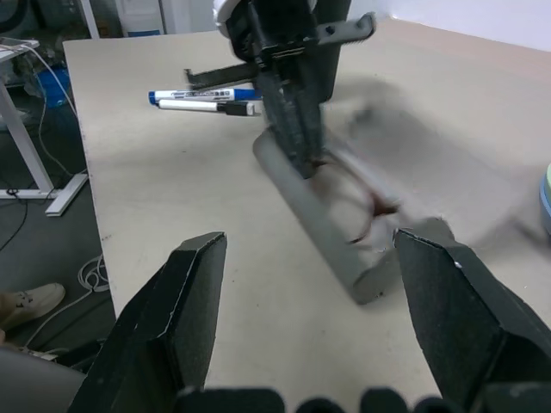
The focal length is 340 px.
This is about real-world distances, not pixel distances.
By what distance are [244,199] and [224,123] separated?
12.2cm

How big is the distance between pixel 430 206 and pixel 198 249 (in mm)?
189

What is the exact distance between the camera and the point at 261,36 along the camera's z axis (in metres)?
0.19

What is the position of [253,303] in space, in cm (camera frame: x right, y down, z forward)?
(-0.9, 4.8, 17.0)

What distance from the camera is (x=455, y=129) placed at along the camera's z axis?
0.32 m

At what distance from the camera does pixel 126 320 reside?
6.4 centimetres

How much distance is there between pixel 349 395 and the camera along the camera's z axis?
0.448 ft

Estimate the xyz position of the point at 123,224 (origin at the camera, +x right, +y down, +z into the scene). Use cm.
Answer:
(-9.2, 1.1, 21.1)

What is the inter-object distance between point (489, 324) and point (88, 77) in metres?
0.50

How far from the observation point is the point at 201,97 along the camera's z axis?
34.7 cm

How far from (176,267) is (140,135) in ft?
0.86

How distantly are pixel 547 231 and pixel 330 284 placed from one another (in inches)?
5.87

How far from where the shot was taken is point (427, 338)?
81 mm

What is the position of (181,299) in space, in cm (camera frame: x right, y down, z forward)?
(-1.8, 1.8, 6.6)

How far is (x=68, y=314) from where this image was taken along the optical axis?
98.0cm

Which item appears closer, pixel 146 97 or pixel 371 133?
pixel 371 133

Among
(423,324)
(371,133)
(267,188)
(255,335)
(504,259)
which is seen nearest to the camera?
(423,324)

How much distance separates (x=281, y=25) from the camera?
7.41 inches

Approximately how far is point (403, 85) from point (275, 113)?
27.6cm

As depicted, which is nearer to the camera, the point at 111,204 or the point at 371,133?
the point at 111,204

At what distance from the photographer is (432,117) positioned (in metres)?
0.34

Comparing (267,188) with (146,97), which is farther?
(146,97)

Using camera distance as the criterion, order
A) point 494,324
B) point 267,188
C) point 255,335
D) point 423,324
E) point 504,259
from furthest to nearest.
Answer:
point 267,188 → point 504,259 → point 255,335 → point 423,324 → point 494,324
